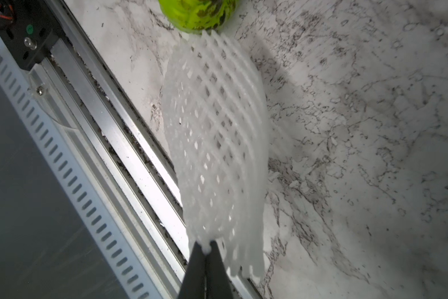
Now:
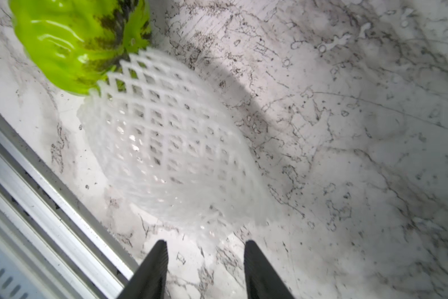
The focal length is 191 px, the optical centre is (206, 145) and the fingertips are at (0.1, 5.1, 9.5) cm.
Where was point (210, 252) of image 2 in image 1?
[286, 224]
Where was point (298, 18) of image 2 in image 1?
[416, 0]
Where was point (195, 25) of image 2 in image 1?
[303, 5]
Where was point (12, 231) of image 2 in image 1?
[108, 177]
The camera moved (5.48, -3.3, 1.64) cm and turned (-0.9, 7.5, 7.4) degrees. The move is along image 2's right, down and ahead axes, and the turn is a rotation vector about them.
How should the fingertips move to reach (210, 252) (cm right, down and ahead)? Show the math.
In image 1: (286, 224)
Lens distortion: small
With the camera's turn undone = (286, 224) rotated by (0.9, -7.5, -7.4) degrees = (266, 208)
Parallax in x = 266 - 210 = 56 px
Pixels from centre = 266 - 206 = 60 px
Depth = (focal length * move right - pixels from centre * move ahead) / parallax = (191 * 5.48 - 60 * 1.64) / 56 = (1046.68 - 98.4) / 56 = 948.28 / 56 = 16.9 cm
Right of the camera ~ 0.3 cm
Down from the camera ~ 8.8 cm
Offset = (right, down, depth) - fingertips = (0.3, 8.8, 16.9) - (0.1, 5.1, 9.5) = (0.2, 3.7, 7.4) cm
Would the fingertips close on that exact spot? no
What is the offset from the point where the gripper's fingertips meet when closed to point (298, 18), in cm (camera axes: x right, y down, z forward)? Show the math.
In image 1: (416, 0)
Lens distortion: small
With the camera's turn undone = (416, 0) rotated by (0.9, -7.5, -7.4) degrees = (352, -10)
Parallax in x = 352 - 298 = 54 px
Pixels from centre = 352 - 206 = 146 px
Depth = (focal length * move right - pixels from centre * move ahead) / parallax = (191 * 5.48 - 146 * 1.64) / 54 = (1046.68 - 239.44) / 54 = 807.24 / 54 = 14.9 cm
Right of the camera ~ 7.3 cm
Down from the camera ~ -9.2 cm
Offset = (right, down, depth) - fingertips = (7.3, -9.2, 14.9) - (0.1, 5.1, 9.5) = (7.2, -14.3, 5.4) cm
Would the fingertips close on that exact spot? no
